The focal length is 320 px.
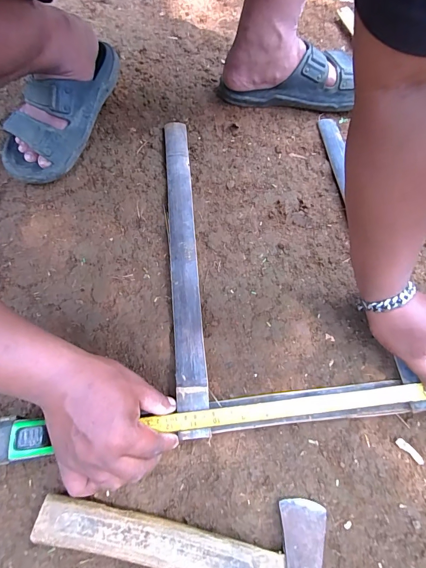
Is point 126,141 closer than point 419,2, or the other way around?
point 419,2

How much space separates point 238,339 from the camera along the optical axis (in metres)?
0.402

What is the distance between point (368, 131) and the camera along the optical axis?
0.775ft

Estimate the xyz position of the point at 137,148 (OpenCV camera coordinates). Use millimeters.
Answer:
(-126, -230, 520)

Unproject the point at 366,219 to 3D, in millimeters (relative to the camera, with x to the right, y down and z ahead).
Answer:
(136, -59, 276)

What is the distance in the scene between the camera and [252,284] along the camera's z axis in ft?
1.391

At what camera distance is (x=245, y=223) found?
0.462 metres

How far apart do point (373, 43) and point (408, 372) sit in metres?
0.330

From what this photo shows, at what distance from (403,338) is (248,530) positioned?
9.86 inches

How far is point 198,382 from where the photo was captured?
36.4 cm

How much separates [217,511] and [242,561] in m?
0.044

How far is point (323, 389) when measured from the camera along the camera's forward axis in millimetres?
373

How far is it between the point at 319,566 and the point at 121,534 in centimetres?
18.6

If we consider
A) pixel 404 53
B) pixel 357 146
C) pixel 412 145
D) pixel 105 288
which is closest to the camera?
pixel 404 53

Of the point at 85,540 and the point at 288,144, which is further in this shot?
the point at 288,144

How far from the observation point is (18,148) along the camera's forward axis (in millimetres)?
496

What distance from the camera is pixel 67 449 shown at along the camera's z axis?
290mm

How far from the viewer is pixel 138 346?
0.399 metres

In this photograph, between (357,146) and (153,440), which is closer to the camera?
(357,146)

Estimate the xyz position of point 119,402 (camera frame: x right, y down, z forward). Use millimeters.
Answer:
(-84, 104, 293)

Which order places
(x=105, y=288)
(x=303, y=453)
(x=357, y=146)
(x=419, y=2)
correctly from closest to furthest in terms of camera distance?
1. (x=419, y=2)
2. (x=357, y=146)
3. (x=303, y=453)
4. (x=105, y=288)

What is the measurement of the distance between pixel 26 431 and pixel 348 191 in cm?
37.7

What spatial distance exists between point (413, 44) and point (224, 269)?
0.303m
